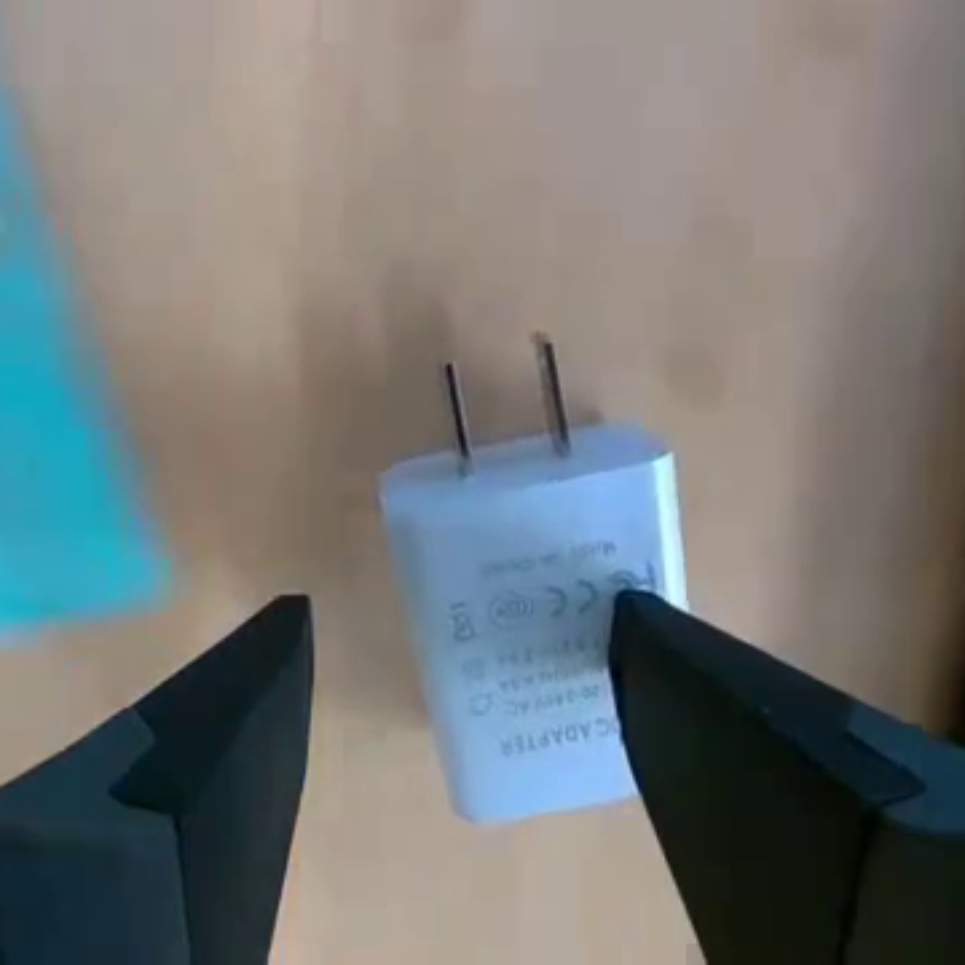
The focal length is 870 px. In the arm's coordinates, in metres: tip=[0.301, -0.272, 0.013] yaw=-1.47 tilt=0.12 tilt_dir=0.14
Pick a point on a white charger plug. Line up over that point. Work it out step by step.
White charger plug: at (542, 631)
Going straight down, the gripper lands at: (470, 633)
Error right in the picture ~ 0.009 m
Error up in the picture ~ 0.000 m
Picture right, in the arm's axes = (cos(yaw), sin(yaw)) = (cos(-1.47), sin(-1.47)) = (0.101, -0.995)
Picture up, in the arm's axes = (-sin(yaw), cos(yaw)) = (0.995, 0.101)
Move = error right * picture right + error up * picture up = 0.009 * (0.101, -0.995) + 0.000 * (0.995, 0.101) = (0.001, -0.009) m
New position = tip + move = (0.301, -0.272) + (0.001, -0.009) = (0.302, -0.281) m
Distance to move = sqrt(0.001**2 + (-0.009)**2) = 0.009 m
Lined up before moving (within 0.02 m)? 0.009 < 0.02, so yes
